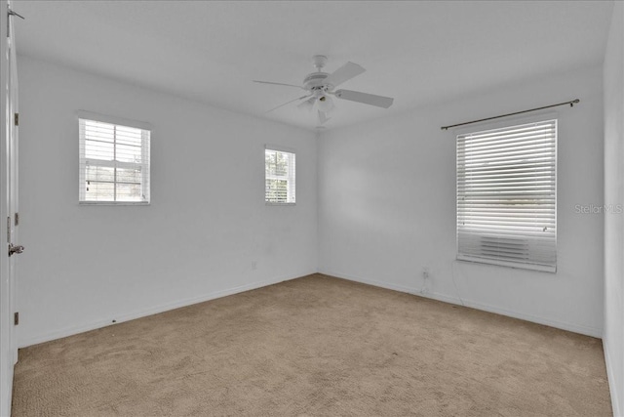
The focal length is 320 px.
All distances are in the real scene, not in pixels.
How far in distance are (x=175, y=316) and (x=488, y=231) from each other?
371 cm

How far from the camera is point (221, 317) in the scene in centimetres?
353

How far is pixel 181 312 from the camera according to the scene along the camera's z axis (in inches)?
146

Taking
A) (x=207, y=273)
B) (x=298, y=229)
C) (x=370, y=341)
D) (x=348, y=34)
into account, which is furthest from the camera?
(x=298, y=229)

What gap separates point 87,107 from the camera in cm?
317

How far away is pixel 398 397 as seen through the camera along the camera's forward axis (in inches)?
81.8

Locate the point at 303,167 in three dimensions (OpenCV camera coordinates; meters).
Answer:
(-0.14, -0.70, 5.45)

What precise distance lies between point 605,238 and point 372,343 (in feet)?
7.32

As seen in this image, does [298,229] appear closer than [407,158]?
No

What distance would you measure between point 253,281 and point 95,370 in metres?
2.43

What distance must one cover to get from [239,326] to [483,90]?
375 centimetres

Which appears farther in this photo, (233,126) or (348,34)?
(233,126)

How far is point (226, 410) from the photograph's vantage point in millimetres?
1956

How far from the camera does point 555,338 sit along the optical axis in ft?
9.80

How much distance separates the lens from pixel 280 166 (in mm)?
5145

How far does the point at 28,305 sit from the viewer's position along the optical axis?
2836 mm

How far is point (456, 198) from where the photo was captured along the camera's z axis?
398 centimetres

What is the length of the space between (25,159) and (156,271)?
1628mm

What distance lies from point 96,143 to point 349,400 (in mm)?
3329

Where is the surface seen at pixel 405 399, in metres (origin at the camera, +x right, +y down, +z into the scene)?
(0.60, 1.23, 2.06)

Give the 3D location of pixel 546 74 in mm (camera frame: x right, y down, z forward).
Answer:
(2370, -1350, 3221)

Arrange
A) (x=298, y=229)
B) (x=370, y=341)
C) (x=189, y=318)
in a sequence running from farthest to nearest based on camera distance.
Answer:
(x=298, y=229) → (x=189, y=318) → (x=370, y=341)
